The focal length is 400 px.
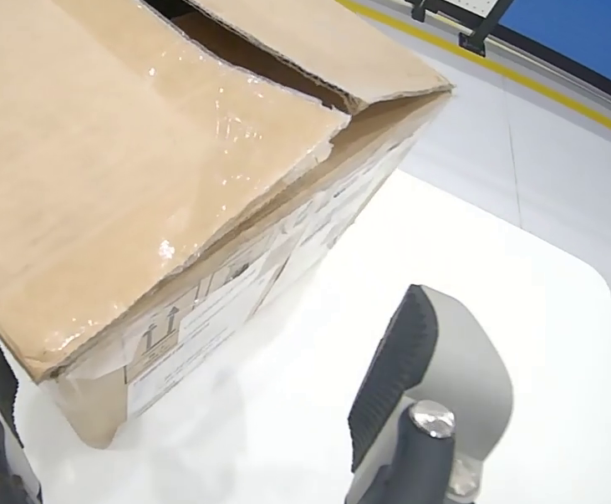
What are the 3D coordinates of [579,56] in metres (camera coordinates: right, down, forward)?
(1.296, -0.919, 2.191)

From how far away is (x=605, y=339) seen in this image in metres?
0.428

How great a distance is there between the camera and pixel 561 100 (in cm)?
218.6

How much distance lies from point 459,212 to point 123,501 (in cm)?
39.0

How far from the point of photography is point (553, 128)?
2.001m

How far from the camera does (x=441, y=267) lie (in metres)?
0.399

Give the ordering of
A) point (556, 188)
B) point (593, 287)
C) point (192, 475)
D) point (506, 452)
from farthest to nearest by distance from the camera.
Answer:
point (556, 188), point (593, 287), point (506, 452), point (192, 475)

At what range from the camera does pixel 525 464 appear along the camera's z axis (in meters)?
0.327

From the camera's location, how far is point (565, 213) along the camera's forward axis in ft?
5.516

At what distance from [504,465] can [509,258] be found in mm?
194

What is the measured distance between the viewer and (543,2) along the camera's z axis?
2041 millimetres

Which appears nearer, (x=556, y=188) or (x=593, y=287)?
(x=593, y=287)

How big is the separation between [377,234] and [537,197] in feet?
4.935

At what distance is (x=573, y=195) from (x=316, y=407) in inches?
71.71

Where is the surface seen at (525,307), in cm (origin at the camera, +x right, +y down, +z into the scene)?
(19.7, 5.5, 41.1)

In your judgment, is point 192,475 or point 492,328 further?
point 492,328

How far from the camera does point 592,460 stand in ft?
1.155

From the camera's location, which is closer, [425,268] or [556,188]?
[425,268]

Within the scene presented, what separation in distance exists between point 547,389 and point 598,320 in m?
0.114

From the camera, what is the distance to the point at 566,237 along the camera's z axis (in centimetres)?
160.3

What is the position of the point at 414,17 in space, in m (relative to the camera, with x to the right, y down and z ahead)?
(0.522, -1.120, 2.141)

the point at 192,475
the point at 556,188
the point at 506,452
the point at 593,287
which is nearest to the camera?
the point at 192,475

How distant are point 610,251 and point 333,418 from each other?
68.59 inches
